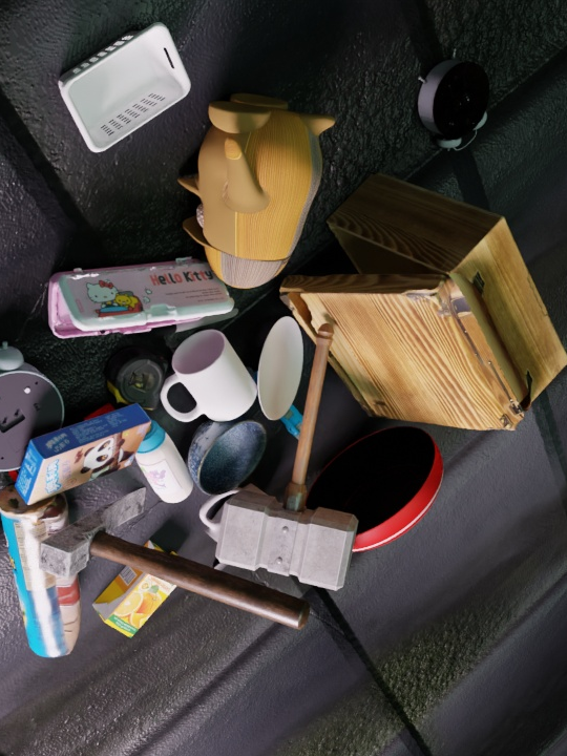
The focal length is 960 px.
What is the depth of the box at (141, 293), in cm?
108.0
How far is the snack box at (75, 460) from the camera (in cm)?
111.5
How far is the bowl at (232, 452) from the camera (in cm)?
124.4
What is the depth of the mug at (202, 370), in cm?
118.9
